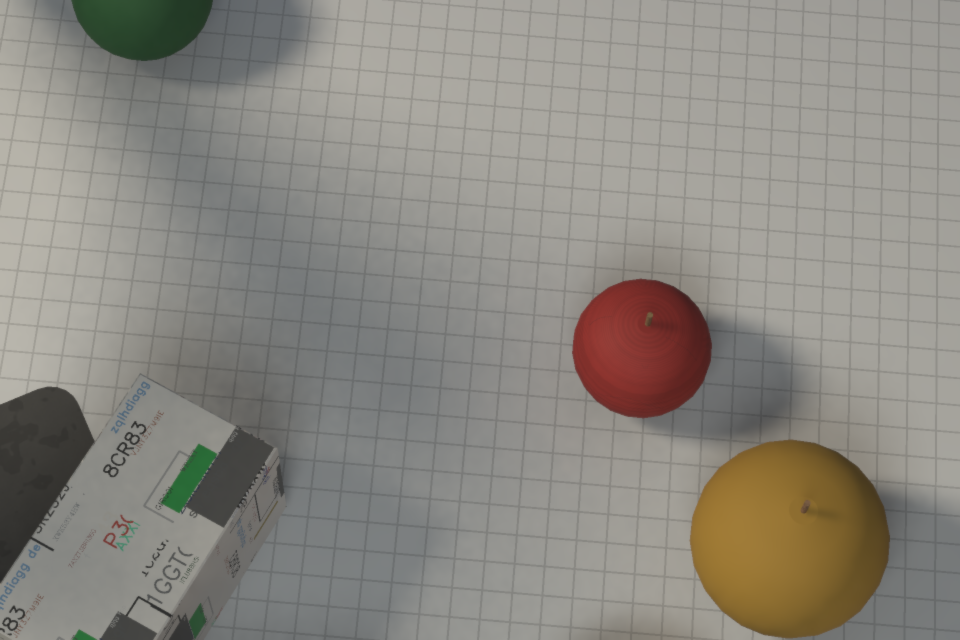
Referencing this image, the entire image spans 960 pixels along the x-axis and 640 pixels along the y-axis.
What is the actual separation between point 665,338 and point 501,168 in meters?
0.14

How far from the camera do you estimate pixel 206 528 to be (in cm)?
95.6

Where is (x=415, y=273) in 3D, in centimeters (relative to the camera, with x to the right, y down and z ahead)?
(-3.0, -2.2, 108.9)

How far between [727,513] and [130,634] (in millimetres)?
249

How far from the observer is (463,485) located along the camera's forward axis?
1050 mm

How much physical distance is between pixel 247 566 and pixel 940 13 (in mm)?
433

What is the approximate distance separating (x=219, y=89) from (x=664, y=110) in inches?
8.38

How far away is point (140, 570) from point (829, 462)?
28.8cm

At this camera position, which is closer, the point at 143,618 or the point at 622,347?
the point at 143,618

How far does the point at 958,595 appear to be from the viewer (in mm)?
1037

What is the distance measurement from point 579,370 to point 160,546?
0.675 feet

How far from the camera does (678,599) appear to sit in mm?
1032

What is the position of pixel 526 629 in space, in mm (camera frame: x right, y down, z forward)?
(20, 135, 1025)

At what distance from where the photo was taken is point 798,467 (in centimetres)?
97.9

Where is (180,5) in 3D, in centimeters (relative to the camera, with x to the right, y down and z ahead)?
(-13.8, -14.4, 108.1)

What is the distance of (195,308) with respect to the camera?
3.540 ft

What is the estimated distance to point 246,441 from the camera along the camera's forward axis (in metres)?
0.97

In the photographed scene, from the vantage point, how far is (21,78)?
1.12m

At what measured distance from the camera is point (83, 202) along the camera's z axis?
1.10 metres
